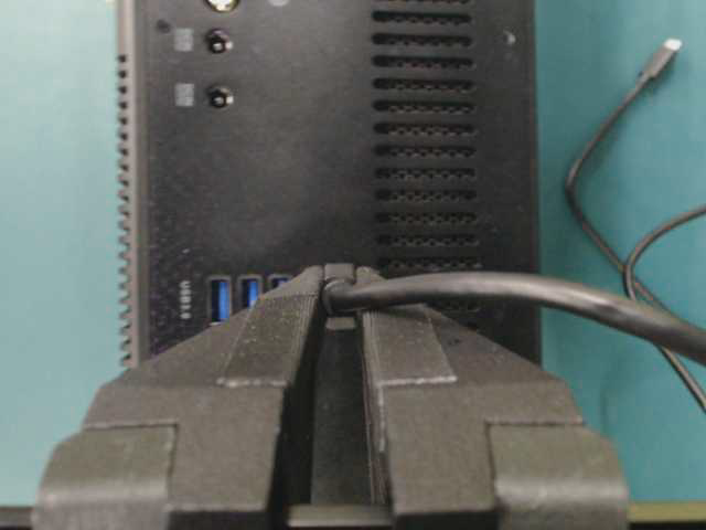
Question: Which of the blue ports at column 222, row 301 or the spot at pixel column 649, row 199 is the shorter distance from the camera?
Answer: blue ports at column 222, row 301

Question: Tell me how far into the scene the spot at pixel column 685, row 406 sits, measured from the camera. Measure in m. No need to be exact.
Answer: 0.40

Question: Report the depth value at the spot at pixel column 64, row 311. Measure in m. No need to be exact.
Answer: 0.34

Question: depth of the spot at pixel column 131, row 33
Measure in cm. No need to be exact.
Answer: 18

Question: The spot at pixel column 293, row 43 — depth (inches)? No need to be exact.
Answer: 7

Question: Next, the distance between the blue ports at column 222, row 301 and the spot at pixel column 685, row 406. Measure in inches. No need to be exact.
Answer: 12

